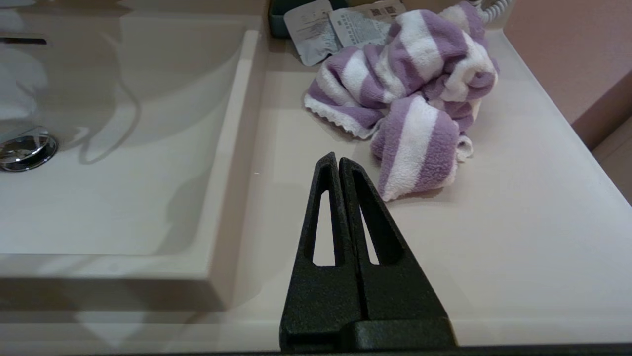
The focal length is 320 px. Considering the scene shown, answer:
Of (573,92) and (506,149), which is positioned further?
(573,92)

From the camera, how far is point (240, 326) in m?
0.227

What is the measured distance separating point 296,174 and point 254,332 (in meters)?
0.143

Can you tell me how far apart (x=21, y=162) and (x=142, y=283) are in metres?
0.304

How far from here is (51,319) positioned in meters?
0.231

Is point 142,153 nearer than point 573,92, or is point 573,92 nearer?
point 142,153

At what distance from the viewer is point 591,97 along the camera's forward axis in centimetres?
60.2

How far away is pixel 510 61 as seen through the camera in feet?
1.423

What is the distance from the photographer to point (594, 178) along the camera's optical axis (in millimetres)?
317

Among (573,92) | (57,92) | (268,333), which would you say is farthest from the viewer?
(573,92)

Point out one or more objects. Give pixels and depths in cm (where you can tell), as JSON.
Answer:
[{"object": "towel", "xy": [410, 99]}, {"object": "counter", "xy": [519, 223], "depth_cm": 28.4}]

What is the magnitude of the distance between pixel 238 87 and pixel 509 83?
0.340 m

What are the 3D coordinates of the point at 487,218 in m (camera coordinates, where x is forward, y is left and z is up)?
(0.286, -0.153, -0.036)

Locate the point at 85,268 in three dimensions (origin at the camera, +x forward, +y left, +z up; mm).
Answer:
(195, 144, -55)

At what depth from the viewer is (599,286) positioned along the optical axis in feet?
0.819

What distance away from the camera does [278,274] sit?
0.820 ft

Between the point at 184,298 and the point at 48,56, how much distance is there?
1.290 feet

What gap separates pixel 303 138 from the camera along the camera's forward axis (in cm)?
33.8
